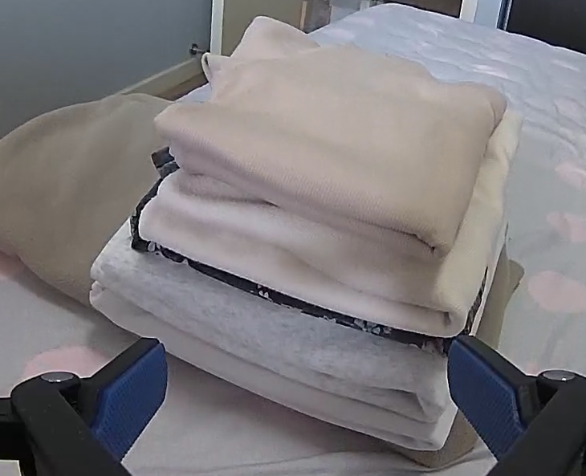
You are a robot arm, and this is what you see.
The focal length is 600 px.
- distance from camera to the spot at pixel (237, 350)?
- about 39.2 centimeters
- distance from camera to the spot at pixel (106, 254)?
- about 40.0 centimeters
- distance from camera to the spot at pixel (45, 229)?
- about 50.4 centimeters
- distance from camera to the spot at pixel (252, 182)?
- about 31.6 centimeters
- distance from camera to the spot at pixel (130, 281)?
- about 39.2 centimeters
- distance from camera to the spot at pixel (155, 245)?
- about 38.2 centimeters
